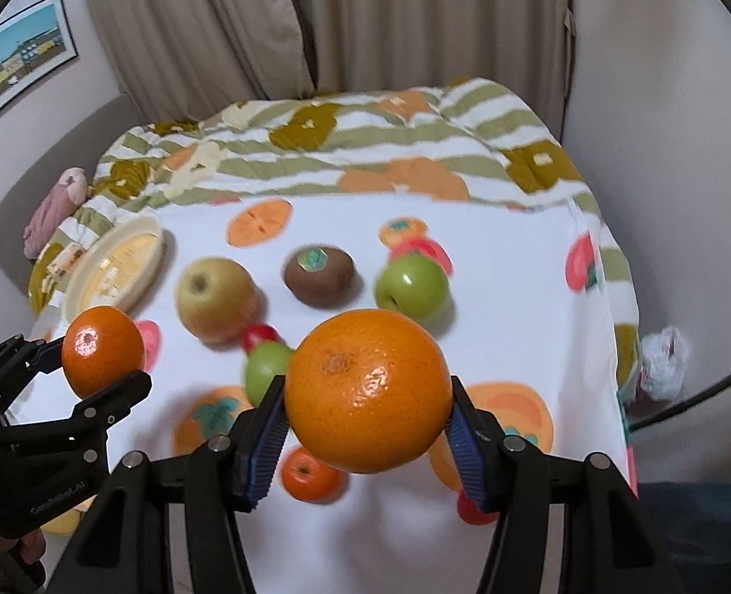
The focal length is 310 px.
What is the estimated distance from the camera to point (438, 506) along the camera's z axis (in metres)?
0.158

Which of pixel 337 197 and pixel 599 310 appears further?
pixel 337 197

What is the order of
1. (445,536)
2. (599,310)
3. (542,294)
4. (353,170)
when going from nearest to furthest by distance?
(445,536), (599,310), (542,294), (353,170)

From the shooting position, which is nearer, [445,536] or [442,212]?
[445,536]

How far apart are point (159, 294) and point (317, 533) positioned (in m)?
0.296

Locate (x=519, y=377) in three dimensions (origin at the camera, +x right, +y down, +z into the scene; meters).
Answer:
(0.112, 0.058, 0.200)

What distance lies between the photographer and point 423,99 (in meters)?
0.927

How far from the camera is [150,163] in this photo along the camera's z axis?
94.9 centimetres

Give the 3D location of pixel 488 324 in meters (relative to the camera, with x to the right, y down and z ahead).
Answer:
(0.097, 0.021, 0.230)

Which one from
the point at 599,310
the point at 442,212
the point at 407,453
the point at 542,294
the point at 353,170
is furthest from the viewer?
the point at 353,170

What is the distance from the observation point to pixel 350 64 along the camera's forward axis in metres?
1.003

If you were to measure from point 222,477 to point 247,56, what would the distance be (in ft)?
4.797

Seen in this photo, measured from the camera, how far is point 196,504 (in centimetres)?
4.7

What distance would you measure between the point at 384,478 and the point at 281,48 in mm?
1286

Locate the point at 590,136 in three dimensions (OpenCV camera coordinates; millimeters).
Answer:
(788, -567, 761)

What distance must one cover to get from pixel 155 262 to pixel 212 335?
0.165 meters

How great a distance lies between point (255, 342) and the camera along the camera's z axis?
220 millimetres

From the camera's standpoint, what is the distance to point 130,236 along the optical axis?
0.366 meters

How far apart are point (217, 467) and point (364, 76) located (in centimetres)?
137.0

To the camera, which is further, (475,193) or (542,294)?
(475,193)

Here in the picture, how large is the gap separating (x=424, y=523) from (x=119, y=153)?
1582 mm

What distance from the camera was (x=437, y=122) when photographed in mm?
709

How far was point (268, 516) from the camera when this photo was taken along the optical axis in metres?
0.162
